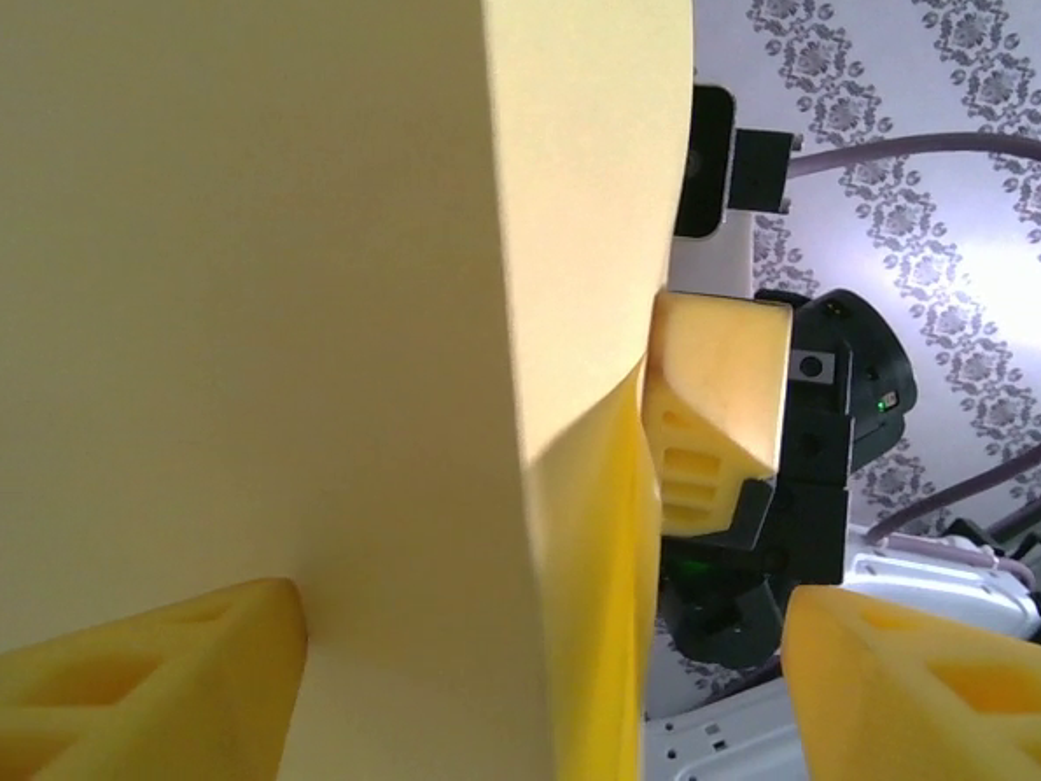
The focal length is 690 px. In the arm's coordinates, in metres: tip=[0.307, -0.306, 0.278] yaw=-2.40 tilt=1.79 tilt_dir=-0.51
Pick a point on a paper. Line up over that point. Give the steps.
Paper: pixel (305, 291)
Going straight down, the gripper lands at: (504, 644)
Offset right in the image: about -0.053 m
Offset up in the image: about -0.006 m (measured parallel to the ground, though from here the point appears above the landing spot)
Image right, in the arm's axes = (cos(yaw), sin(yaw)) = (cos(-2.40), sin(-2.40)) = (-0.737, -0.675)
Image up, in the arm's axes = (-sin(yaw), cos(yaw)) = (0.675, -0.737)
Move = offset right * image right + offset up * image up = -0.053 * (-0.737, -0.675) + (-0.006) * (0.675, -0.737) = (0.035, 0.040) m
Target = tip + move = (0.307, -0.306) + (0.035, 0.040) = (0.342, -0.266) m
Distance to move = sqrt(0.035^2 + 0.040^2) = 0.053 m
Already lined up (within 0.02 m)? 0.053 >= 0.02, so no
